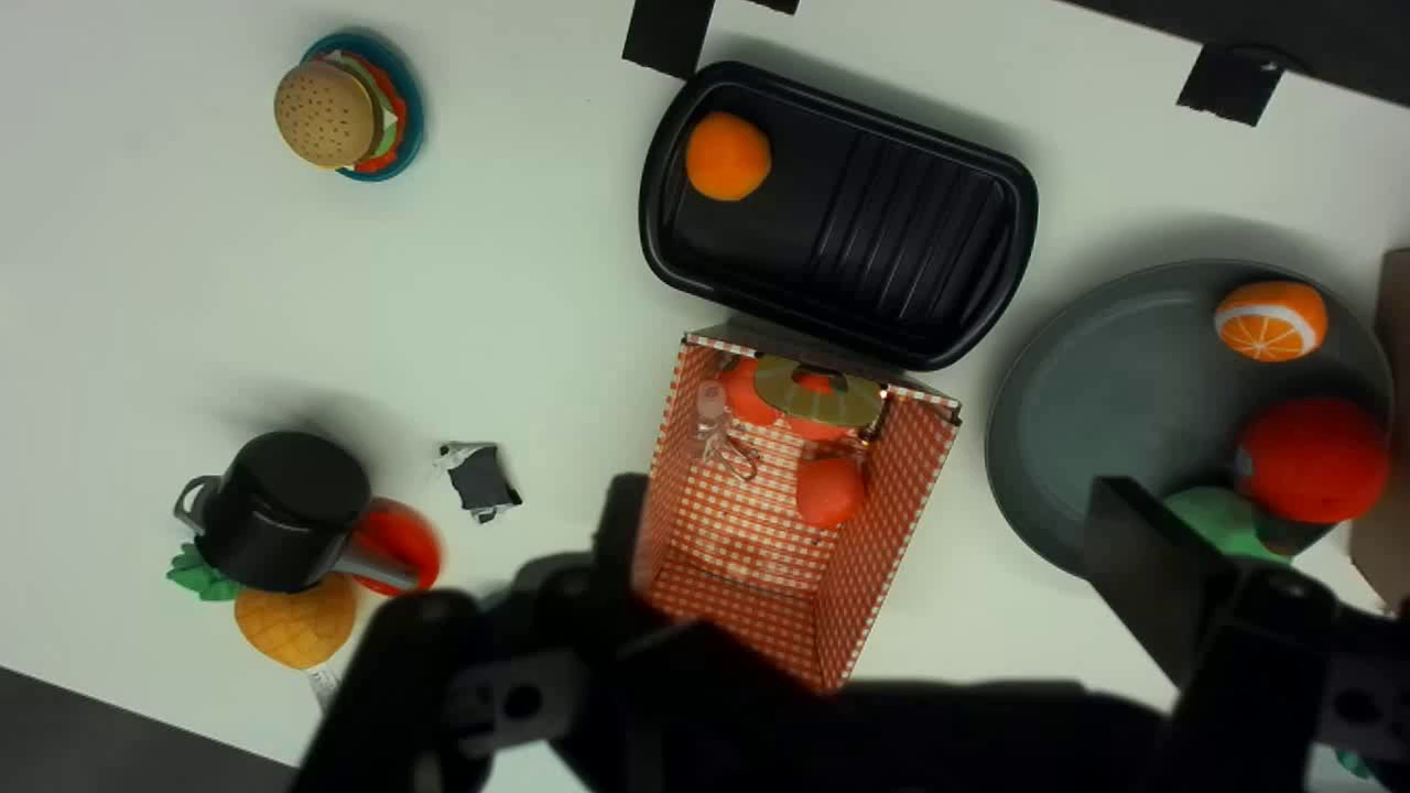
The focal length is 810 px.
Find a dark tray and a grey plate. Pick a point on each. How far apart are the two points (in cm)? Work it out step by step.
Dark tray: pixel (868, 251), depth ~ 55.7 cm
Grey plate: pixel (1128, 394), depth ~ 57.0 cm
Gap across the image ~ 21.1 cm
Depth gap = 57.0 - 55.7 = 1.3 cm
Distance = sqrt(gap across the image**2 + depth gap**2) = sqrt(21.1**2 + 1.3**2) = 21.1 cm
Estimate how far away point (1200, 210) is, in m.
0.518
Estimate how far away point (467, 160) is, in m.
0.579
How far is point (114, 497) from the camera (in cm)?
77.0
